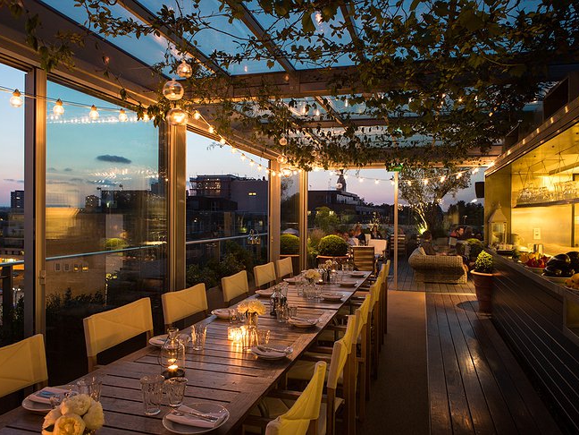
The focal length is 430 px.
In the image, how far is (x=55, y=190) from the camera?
3.72 meters

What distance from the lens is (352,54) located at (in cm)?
427

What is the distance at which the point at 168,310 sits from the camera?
3638mm

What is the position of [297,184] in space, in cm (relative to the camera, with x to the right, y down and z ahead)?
(22, -84, 1116)

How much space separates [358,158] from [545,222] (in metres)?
3.31

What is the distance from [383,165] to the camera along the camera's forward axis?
34.2 feet

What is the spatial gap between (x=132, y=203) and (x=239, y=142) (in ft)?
11.3

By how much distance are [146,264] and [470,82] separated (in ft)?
13.0

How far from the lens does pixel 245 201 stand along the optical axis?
8634mm

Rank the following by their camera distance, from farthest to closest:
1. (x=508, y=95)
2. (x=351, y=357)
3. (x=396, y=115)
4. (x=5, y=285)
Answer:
(x=396, y=115) > (x=508, y=95) > (x=5, y=285) > (x=351, y=357)

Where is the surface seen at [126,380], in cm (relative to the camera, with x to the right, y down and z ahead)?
(-84, 84, 225)

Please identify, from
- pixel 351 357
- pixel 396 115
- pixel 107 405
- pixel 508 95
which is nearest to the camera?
pixel 107 405

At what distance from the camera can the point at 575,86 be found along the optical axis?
3712 mm

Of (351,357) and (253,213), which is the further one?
(253,213)

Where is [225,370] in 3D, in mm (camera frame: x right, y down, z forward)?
(-354, 847, 2404)

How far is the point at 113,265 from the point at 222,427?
123 inches

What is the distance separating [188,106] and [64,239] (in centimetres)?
210

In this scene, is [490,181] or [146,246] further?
[490,181]

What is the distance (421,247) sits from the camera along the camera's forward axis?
1070 cm

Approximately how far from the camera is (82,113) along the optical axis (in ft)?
13.3

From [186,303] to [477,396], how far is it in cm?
274

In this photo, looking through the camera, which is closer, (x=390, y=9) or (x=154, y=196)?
(x=390, y=9)

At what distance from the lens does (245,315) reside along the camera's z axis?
3402 mm
